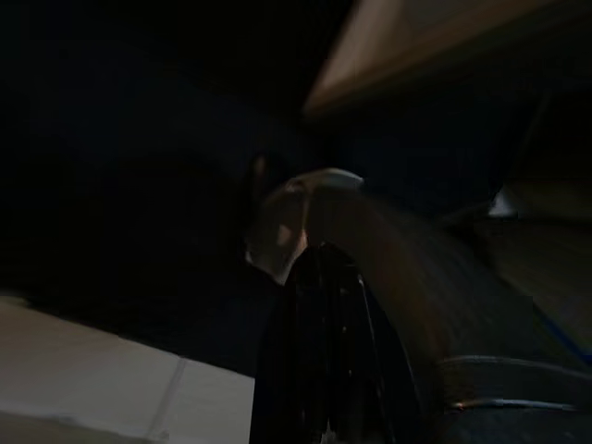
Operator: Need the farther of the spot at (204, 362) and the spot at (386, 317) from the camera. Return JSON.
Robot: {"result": "spot at (204, 362)"}
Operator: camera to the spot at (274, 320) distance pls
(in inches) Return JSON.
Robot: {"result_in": 3.2}
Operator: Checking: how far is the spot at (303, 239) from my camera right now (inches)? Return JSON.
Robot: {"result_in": 10.7}
